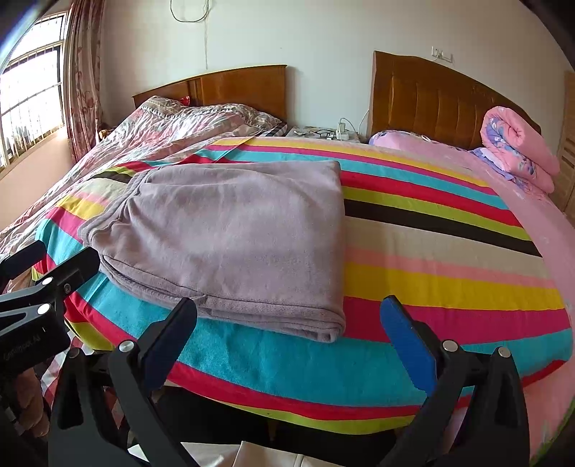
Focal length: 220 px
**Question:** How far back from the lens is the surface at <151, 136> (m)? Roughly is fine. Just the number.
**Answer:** 1.27

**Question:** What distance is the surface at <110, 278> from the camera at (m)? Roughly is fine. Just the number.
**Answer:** 0.19

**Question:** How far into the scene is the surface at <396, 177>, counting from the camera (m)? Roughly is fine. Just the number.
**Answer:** 0.41

